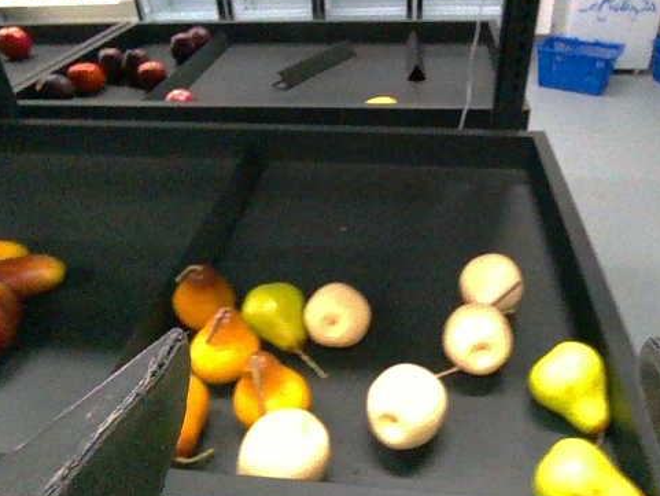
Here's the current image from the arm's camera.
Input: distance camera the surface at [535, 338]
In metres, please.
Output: 0.668
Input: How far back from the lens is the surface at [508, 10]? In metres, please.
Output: 0.933
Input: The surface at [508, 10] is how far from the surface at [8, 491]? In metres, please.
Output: 1.038
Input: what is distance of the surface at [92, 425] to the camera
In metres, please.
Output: 0.076
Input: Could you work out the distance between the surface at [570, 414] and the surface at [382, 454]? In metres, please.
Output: 0.197
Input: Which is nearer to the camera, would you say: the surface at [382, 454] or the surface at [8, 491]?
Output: surface at [8, 491]
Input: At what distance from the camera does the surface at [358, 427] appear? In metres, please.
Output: 0.579
